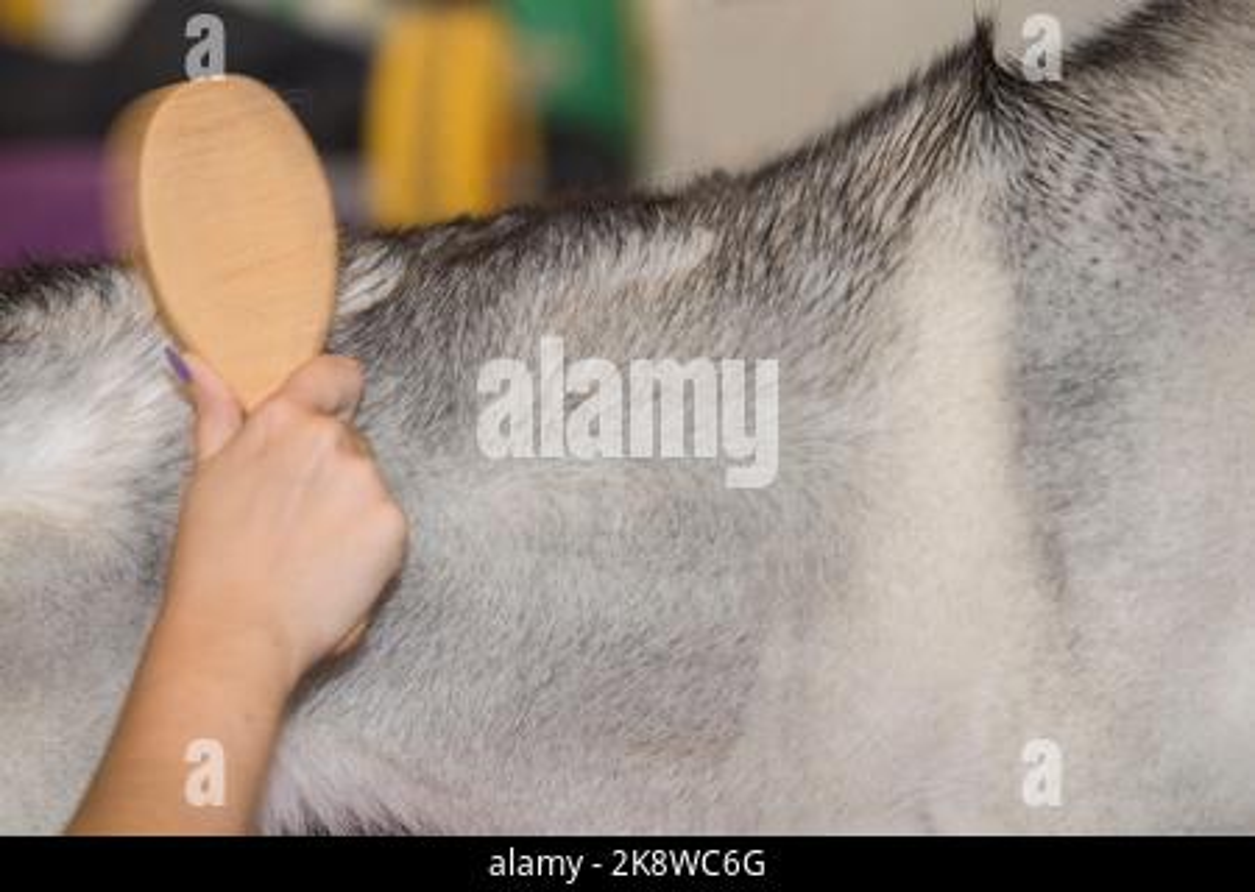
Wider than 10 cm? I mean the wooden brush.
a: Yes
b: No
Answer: b
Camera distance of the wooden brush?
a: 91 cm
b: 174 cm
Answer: a
